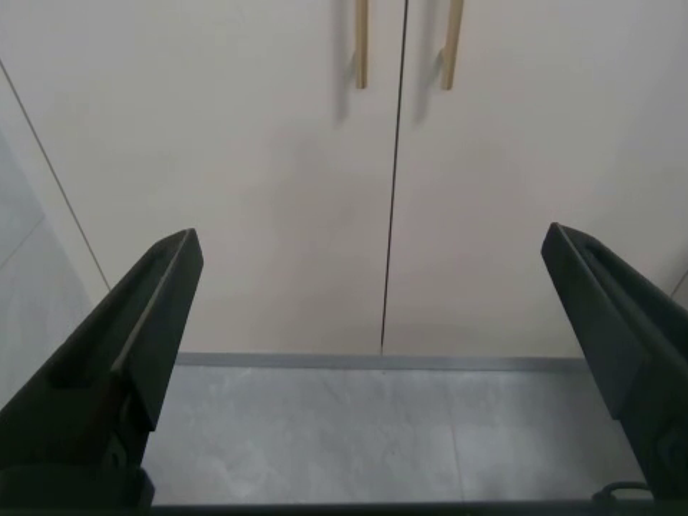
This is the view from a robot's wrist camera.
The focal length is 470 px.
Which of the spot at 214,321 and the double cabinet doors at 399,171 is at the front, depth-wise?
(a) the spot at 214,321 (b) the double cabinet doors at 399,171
b
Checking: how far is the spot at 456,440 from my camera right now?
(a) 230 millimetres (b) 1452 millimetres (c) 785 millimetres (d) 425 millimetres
c
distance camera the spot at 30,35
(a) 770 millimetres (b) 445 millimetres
b
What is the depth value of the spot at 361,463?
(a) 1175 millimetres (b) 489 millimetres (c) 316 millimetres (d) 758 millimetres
d
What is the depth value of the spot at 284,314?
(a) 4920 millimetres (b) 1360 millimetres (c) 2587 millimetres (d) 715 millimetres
d
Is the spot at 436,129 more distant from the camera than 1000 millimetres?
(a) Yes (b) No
b
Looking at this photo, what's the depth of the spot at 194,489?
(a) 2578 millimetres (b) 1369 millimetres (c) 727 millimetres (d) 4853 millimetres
c
